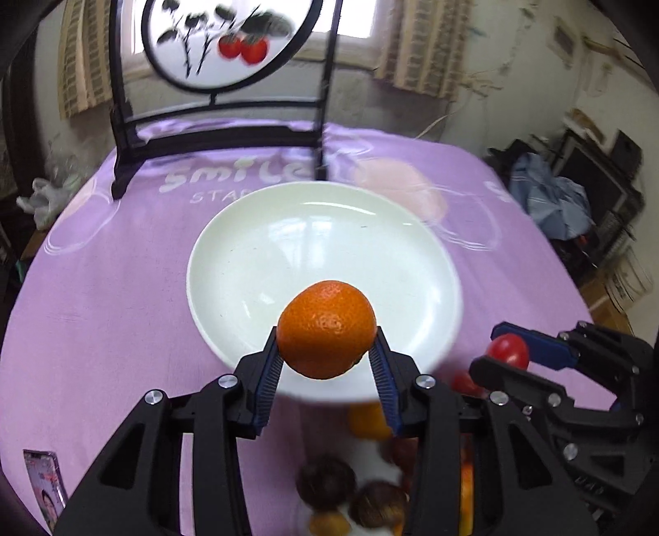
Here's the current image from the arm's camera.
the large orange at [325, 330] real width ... 4cm
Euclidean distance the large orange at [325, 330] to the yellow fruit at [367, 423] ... 10cm
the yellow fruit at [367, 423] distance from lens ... 15cm
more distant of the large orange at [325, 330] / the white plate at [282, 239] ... The white plate
